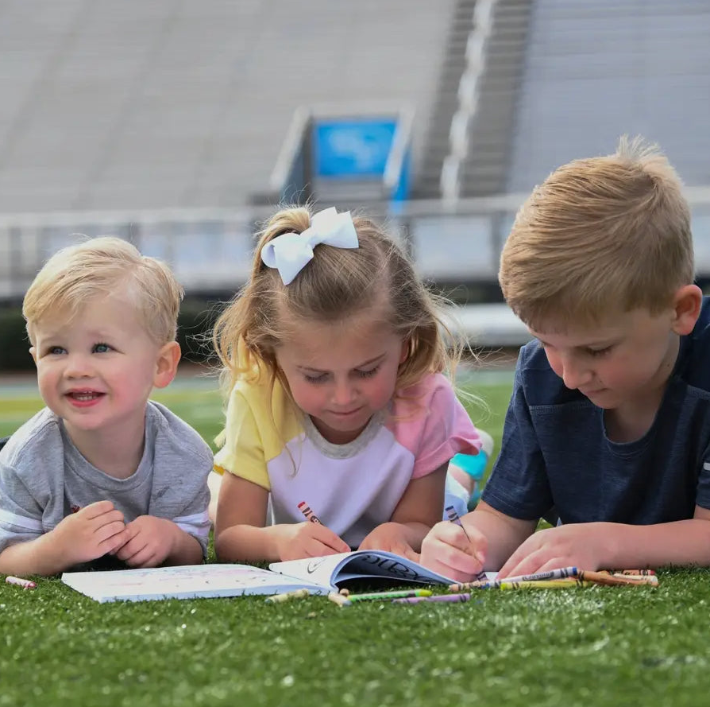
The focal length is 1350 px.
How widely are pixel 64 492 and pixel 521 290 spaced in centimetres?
111

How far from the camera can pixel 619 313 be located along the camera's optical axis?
2.39 m

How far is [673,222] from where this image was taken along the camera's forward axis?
2470 mm

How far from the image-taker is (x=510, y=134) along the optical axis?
64.7ft

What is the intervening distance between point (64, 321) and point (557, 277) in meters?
1.02

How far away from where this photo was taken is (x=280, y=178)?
57.8ft

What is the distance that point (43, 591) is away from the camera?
8.04ft

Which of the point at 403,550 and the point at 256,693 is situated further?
the point at 403,550

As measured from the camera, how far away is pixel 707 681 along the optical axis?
158 cm

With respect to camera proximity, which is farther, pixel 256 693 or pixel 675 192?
pixel 675 192

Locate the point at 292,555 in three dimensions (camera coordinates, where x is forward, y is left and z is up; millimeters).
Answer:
(2752, 127, -410)

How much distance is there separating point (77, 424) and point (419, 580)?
82 centimetres

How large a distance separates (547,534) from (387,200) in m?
14.7

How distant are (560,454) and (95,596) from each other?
1.02m

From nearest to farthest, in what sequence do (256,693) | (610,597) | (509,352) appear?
(256,693) < (610,597) < (509,352)

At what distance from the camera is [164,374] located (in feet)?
9.57

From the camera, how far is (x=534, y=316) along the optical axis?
7.94ft

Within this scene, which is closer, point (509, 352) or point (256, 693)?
point (256, 693)

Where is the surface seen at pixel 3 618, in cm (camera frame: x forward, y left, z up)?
(212, 55, -41)

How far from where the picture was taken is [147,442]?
2.97 m

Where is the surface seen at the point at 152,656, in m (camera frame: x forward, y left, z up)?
(1.78, 0.27, -0.40)

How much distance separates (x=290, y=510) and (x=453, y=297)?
11.0 metres

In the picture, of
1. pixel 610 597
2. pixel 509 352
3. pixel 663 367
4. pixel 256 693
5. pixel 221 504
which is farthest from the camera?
pixel 509 352
